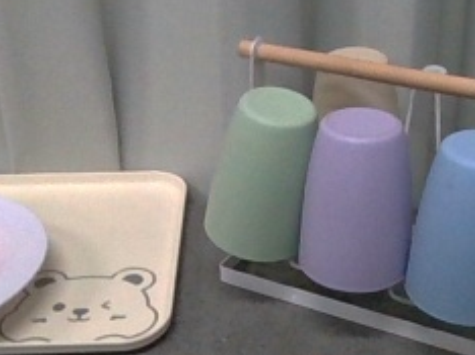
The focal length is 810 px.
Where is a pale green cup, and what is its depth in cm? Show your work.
Location: (254, 197)
Opposite edges: (247, 258), (273, 87)
Apparent span = √((273 - 247)² + (258 - 87)²) = 173 px
True span ≈ 12.2 cm
Depth = focal length × true span / apparent span = 810 × 12.2 / 173 = 57.1 cm
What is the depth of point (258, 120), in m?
0.53
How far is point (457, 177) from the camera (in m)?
0.48
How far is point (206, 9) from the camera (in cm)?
67.6
